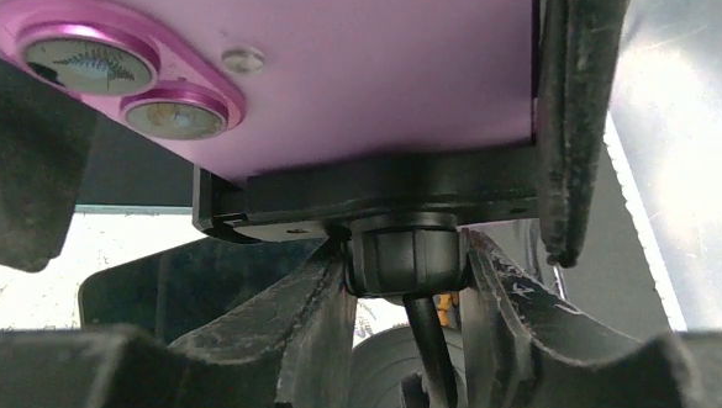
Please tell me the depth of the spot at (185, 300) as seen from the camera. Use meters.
0.314 m
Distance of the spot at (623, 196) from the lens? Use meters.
0.335 m
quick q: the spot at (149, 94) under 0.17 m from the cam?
yes
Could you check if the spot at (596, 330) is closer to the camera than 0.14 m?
yes
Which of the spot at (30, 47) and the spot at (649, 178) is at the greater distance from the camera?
the spot at (649, 178)
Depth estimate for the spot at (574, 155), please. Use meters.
0.067 m
